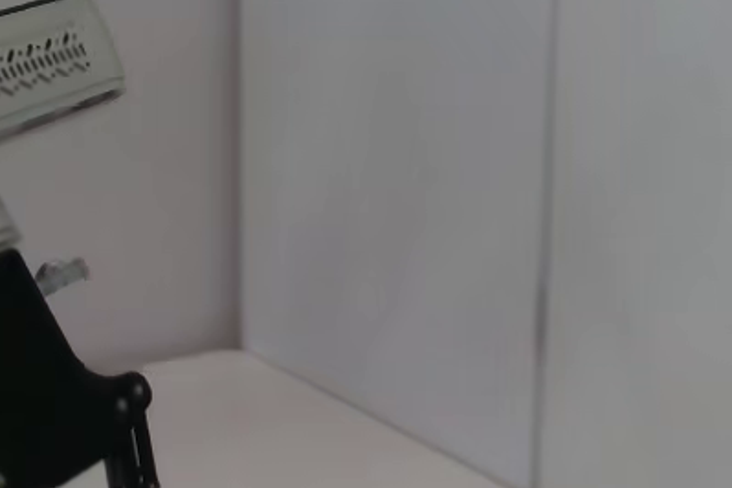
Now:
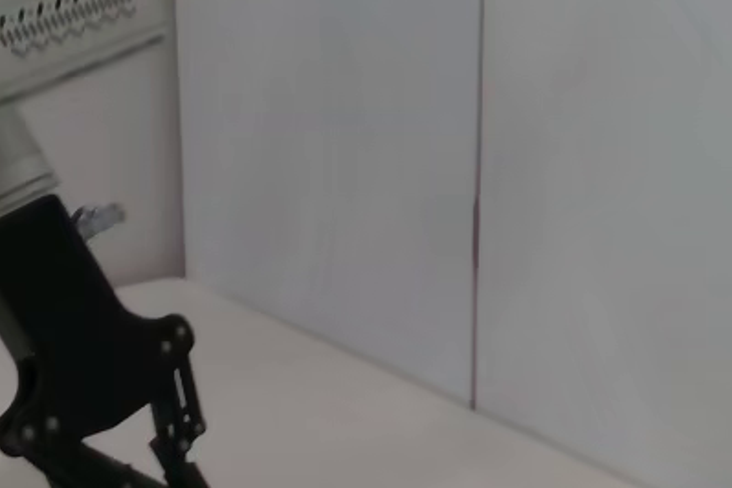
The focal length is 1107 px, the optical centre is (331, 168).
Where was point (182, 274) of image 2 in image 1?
[239, 346]
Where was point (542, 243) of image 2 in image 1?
[607, 324]
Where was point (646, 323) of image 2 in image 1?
[721, 415]
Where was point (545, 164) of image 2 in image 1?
[610, 240]
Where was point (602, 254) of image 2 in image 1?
[672, 338]
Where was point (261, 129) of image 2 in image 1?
[317, 199]
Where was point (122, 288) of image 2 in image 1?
[174, 360]
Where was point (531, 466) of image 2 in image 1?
out of view
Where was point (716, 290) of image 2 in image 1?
out of view
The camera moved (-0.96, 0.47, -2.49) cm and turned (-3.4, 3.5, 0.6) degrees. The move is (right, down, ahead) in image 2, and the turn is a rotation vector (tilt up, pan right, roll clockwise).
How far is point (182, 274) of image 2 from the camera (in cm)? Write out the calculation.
In image 1: (239, 346)
Lens distortion: small
With the camera's turn undone = (239, 346) rotated by (3.4, -3.5, -0.6) degrees = (173, 281)
Disparity in x = 173 - 182 = -9 px, too small to triangulate
Depth ≈ 114.5 cm
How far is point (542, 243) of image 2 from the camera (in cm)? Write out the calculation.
In image 1: (607, 324)
Lens distortion: small
With the camera's turn undone = (607, 324) rotated by (3.4, -3.5, -0.6) degrees = (536, 253)
Disparity in y = 253 - 243 = 10 px
Pixels from centre = 253 - 168 = 85 px
Depth = (focal length * move down - pixels from centre * move ahead) / disparity = (1107 * 0.47 - 85 * (-2.49)) / 10 = (520.29 - (-211.65)) / 10 = 731.94 / 10 = 73.2 cm
